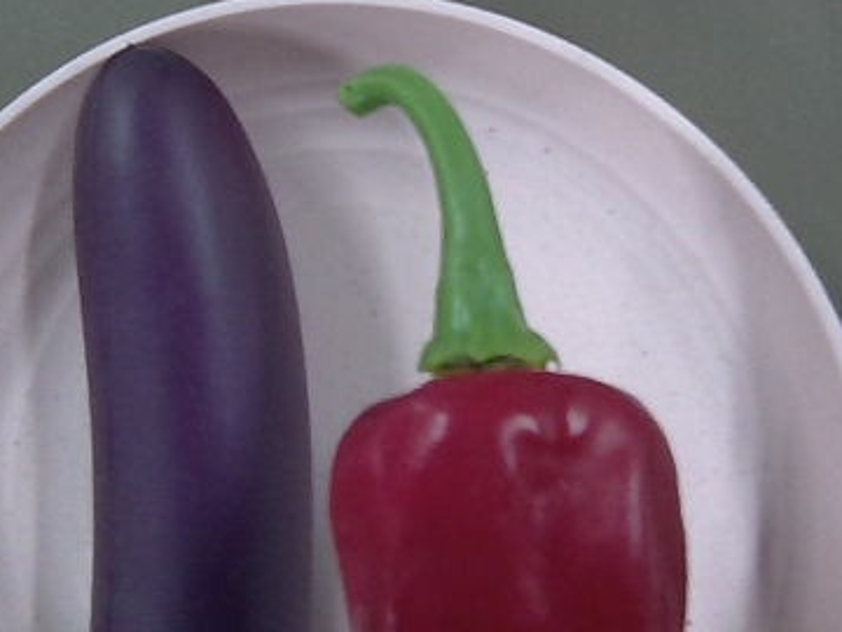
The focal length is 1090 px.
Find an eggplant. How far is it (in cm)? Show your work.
Position in the image: (183, 265)
Opposite edges: (93, 416), (308, 412)
Size in pixels = sqrt((308 - 93)^2 + (416 - 412)^2) = 215 px
Real size ≈ 3.8 cm
Depth = focal length * real size / size in pixels = 1090 * 3.8 / 215 = 19.3 cm
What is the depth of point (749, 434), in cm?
20.8
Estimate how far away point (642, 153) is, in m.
0.21
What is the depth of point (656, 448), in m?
0.14
